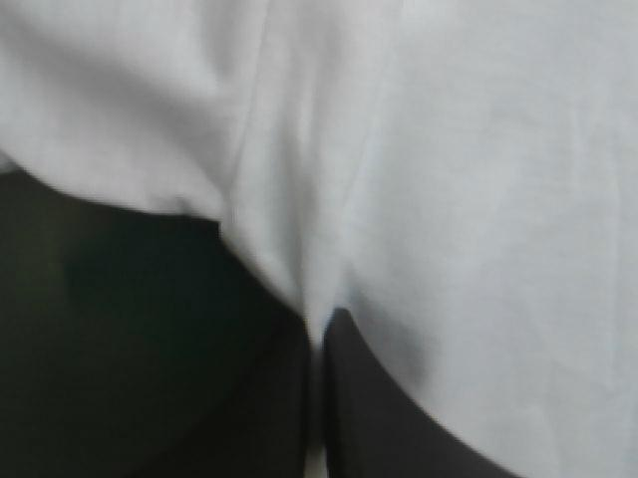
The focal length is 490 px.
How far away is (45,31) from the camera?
0.098 meters

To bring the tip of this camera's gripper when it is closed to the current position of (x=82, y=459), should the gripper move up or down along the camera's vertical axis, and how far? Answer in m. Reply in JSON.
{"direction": "down", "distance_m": 0.031}

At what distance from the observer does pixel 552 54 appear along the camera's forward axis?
0.114m

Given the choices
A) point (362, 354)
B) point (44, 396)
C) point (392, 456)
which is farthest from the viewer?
point (44, 396)

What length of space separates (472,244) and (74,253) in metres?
0.093

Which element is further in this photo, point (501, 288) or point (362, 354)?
point (501, 288)

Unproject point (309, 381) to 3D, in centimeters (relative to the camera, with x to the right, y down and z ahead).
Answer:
(-0.1, 3.5, 10.3)

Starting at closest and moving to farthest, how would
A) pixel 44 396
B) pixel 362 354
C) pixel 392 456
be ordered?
pixel 392 456 < pixel 362 354 < pixel 44 396

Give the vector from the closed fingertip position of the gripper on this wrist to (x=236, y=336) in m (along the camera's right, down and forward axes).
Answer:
(-0.021, -0.002, 0.002)

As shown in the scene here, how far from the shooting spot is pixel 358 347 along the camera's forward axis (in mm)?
96

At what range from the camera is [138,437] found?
126mm

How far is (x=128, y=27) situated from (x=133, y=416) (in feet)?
0.302

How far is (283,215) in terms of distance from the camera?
0.369 ft

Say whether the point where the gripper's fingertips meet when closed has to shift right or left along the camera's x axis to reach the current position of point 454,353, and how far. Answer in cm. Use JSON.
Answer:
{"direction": "right", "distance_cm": 3.4}

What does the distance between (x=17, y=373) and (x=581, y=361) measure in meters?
0.142

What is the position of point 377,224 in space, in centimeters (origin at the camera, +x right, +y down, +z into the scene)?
(1.5, 0.2, 11.7)

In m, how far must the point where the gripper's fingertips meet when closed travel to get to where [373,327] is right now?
0.014

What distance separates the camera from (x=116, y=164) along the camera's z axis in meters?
0.109

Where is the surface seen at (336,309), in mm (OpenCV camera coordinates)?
(5, 22, 115)

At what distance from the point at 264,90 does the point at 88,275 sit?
59mm

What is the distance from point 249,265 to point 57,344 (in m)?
0.049

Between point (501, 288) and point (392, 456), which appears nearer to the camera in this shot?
point (392, 456)

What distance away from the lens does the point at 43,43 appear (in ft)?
0.325

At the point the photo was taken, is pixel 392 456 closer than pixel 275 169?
Yes

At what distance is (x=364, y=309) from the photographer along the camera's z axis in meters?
0.122

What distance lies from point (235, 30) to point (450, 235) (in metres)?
0.067

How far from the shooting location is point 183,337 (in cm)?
12.0
